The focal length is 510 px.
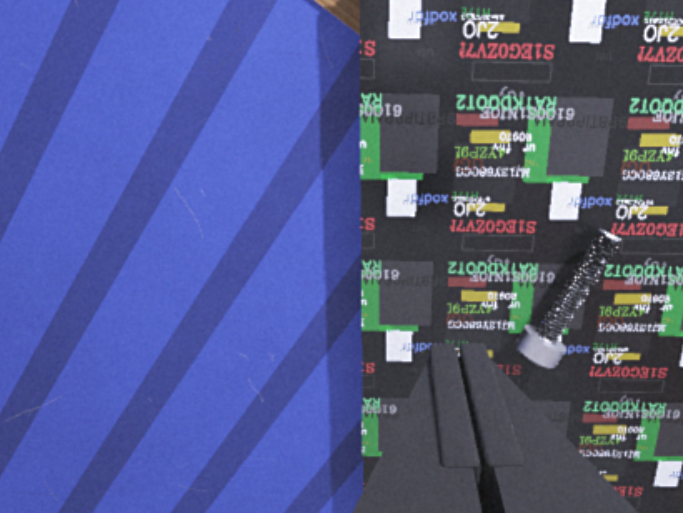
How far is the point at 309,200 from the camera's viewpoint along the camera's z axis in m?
0.219

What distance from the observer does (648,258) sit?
0.196 meters

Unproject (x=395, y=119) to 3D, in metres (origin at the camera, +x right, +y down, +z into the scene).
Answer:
(0.021, -0.052, 0.194)

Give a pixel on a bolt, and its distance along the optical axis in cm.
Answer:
(565,305), 19.3 cm

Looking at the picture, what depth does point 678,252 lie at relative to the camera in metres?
0.194

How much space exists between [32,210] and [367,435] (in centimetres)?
17.5

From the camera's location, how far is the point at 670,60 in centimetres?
17.6

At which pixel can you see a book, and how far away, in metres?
(565, 150), 0.189 metres

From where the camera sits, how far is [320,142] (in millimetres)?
212

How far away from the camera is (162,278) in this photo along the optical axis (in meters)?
0.237

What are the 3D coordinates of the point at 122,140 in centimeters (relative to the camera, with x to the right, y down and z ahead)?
(-8.7, -4.7, 22.1)

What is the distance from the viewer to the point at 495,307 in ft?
0.689

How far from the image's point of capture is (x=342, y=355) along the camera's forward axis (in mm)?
238
